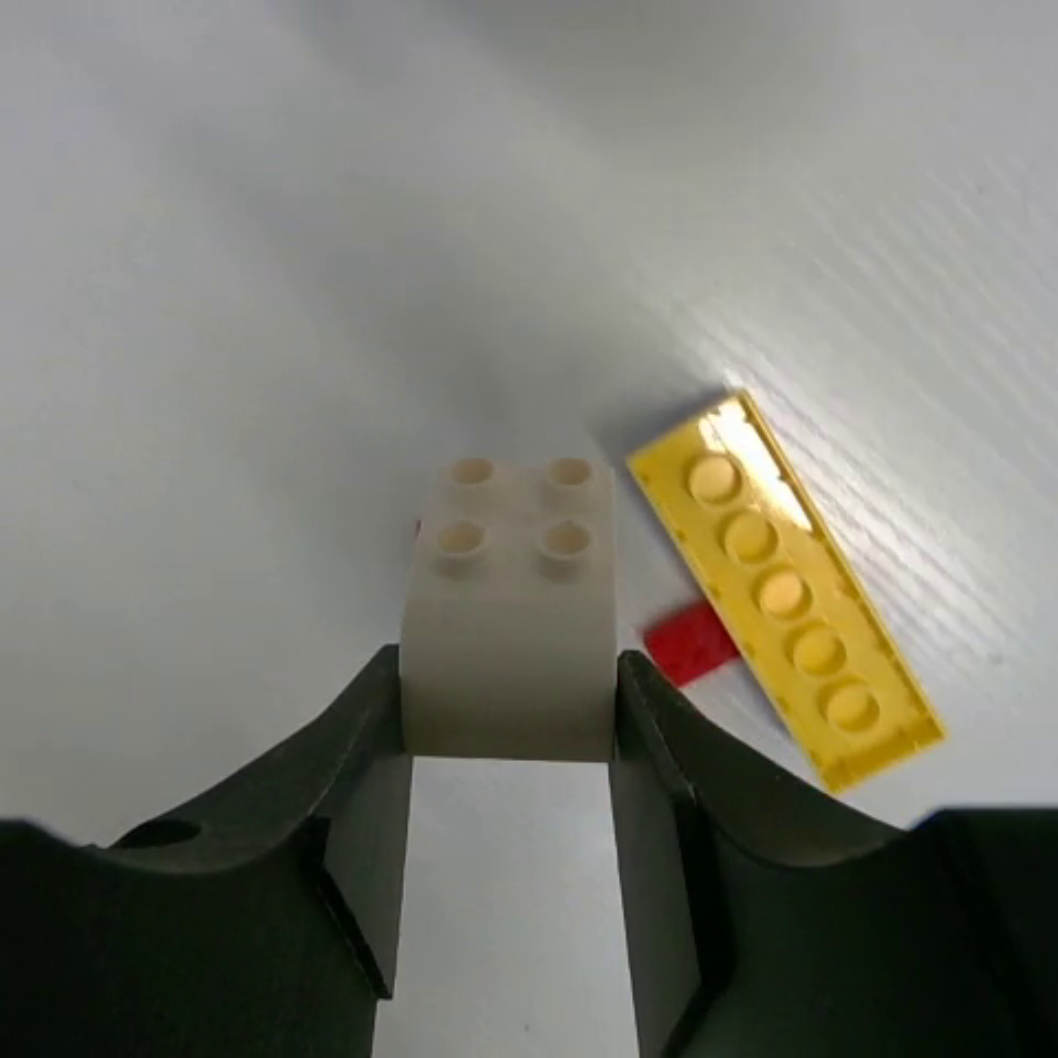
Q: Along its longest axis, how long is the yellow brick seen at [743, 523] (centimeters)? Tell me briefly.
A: The real-world length of the yellow brick seen at [743, 523] comes to approximately 9.5 centimetres.
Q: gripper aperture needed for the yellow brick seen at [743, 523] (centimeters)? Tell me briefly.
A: The true width of the yellow brick seen at [743, 523] is 3.1 centimetres.
